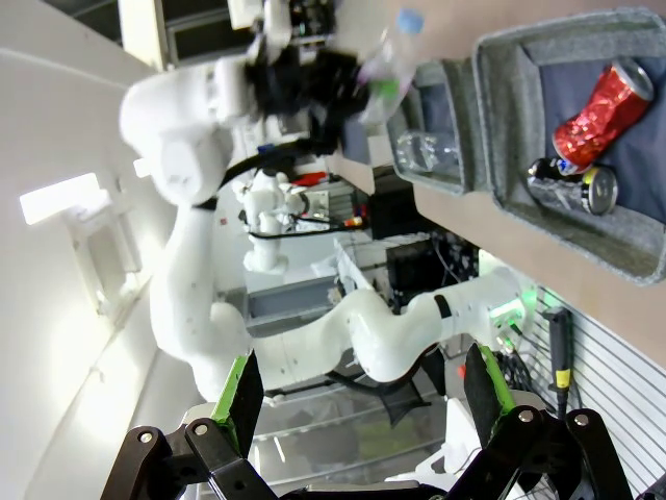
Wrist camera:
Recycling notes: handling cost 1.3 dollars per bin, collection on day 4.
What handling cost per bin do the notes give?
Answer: 1.3 dollars per bin
Which object has the greater depth, point (562, 160) or the red can at (605, 100)?
Answer: Looks like point (562, 160).
Report the point-to-point distance between the red can at (605, 100) and point (25, 86).
Answer: 277.3 cm
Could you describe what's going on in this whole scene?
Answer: A white robot arm with a dark gripper holds a clear plastic bottle with a blue cap near a table. On the table are grey bins holding a crushed red can, a dark can and a clear plastic item. More robotic equipment and clutter fill the workspace behind.
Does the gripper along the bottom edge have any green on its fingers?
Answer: Yes, there is green on its fingers.
For this image, determine the depth of point (87, 52).
Answer: That's 254.3 cm.
